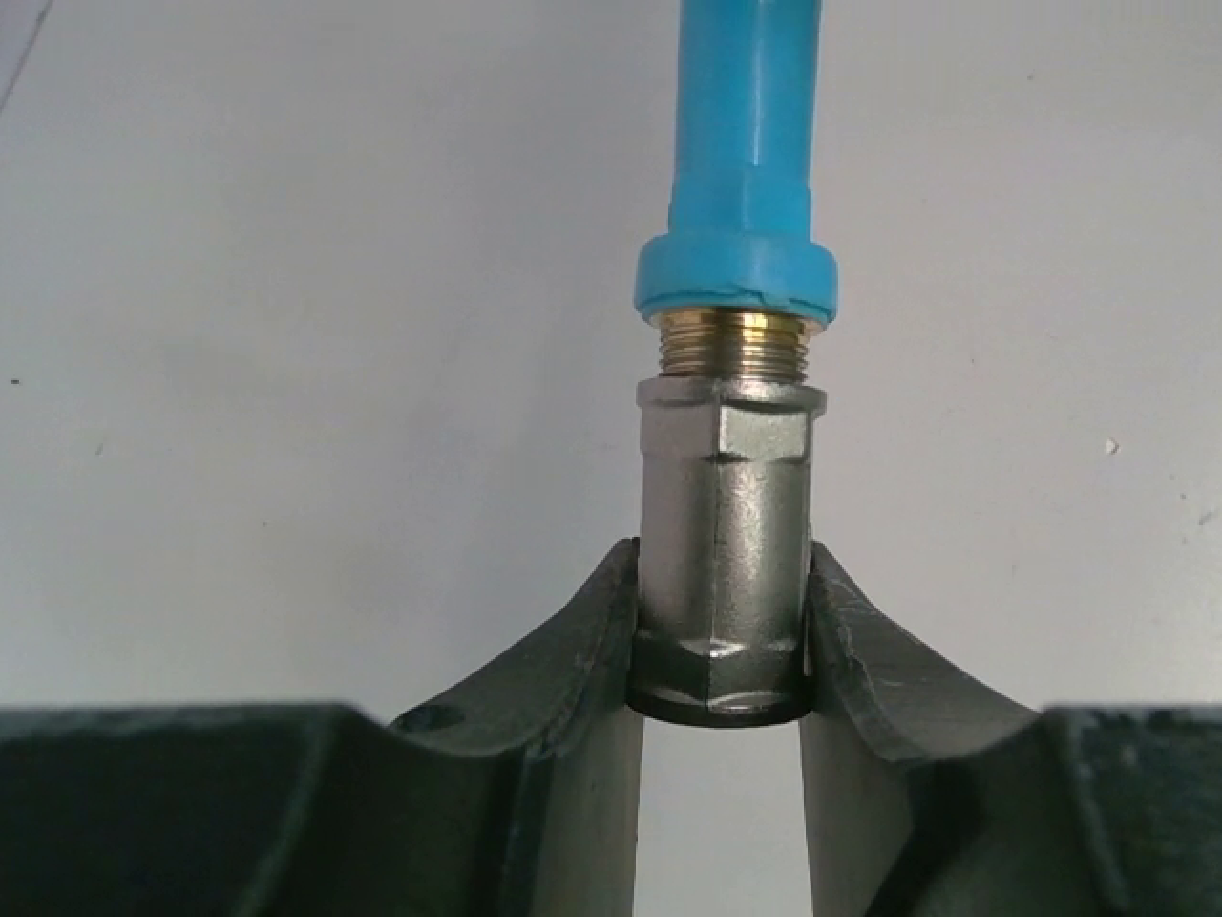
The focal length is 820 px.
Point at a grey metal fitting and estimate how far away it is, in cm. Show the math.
Position in the image: (726, 428)
Opposite edges: (722, 727), (731, 379)
Size in pixels = sqrt((731 - 722)**2 + (727 - 379)**2) = 348 px
Real size ~ 4.5 cm
Distance = focal length * real size / size in pixels = 820 * 4.5 / 348 = 10.6 cm
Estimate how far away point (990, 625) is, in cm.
29.5
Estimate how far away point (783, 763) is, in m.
0.303
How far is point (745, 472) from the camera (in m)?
0.108
